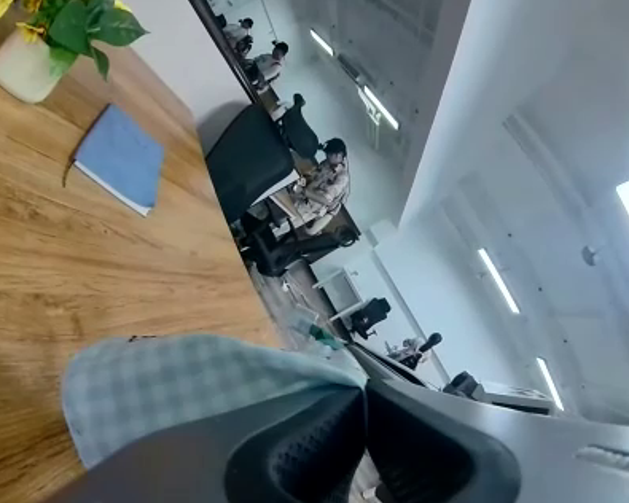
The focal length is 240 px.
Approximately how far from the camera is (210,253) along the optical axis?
52.2 centimetres

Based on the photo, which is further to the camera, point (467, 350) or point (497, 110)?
point (467, 350)

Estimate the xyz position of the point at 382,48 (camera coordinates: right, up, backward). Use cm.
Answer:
(98.4, 348.3, -327.8)

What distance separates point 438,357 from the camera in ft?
12.65

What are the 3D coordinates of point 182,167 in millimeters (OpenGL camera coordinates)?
(-338, 208, -578)

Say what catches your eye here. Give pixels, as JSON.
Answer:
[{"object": "checked cloth", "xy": [169, 392]}]

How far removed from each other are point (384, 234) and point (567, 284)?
3.26 m

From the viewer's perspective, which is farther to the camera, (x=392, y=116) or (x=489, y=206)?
(x=392, y=116)

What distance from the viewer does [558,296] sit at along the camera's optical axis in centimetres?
243.7

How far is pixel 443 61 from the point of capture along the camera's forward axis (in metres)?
1.21

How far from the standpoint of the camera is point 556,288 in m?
2.43

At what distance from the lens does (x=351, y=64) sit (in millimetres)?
4171

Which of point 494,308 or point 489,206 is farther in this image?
point 494,308

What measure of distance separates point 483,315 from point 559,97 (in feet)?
12.85

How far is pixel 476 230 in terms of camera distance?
3743mm

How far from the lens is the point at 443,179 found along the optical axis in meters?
3.18

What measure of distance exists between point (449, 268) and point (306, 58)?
5702 mm

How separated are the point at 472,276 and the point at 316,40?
6.26 m
